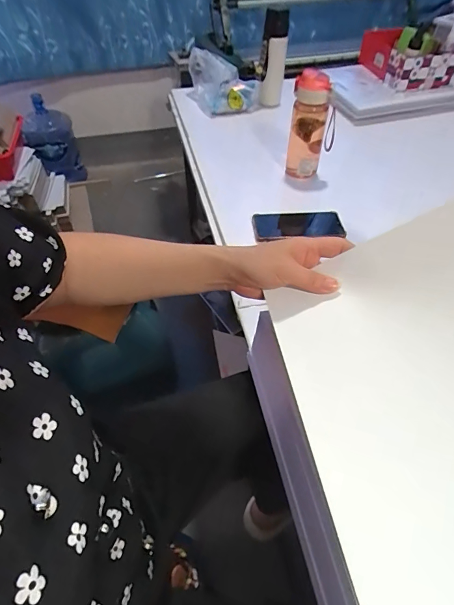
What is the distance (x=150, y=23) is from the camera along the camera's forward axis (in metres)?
1.906

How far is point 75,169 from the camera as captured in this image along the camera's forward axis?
2.280m

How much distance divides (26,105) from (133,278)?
2.127m

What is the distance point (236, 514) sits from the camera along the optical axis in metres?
0.906

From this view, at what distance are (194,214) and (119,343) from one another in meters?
0.714

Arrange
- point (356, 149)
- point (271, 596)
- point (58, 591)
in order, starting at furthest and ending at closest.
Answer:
point (356, 149) → point (271, 596) → point (58, 591)

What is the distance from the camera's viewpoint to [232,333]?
1276mm

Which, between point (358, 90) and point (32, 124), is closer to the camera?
point (358, 90)

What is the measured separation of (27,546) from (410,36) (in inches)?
58.12

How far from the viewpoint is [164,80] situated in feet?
6.659

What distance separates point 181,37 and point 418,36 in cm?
133.4

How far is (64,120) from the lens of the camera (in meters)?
2.132

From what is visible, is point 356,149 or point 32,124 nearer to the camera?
point 356,149

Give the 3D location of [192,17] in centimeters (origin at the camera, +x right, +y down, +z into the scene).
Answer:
(-17.2, -141.4, 186.8)

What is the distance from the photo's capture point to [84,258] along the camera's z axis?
0.419 meters

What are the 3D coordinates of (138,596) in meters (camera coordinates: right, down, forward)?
(-0.076, 0.253, 0.324)

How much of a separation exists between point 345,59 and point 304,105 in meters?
1.009

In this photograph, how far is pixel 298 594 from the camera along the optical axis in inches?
31.17

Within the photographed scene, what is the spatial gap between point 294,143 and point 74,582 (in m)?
0.904

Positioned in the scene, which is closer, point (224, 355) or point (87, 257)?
point (87, 257)

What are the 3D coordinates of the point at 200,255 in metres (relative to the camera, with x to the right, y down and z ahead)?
(-0.030, -0.051, 0.416)

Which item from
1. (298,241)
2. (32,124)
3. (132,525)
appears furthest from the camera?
(32,124)

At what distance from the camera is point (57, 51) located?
1.932m
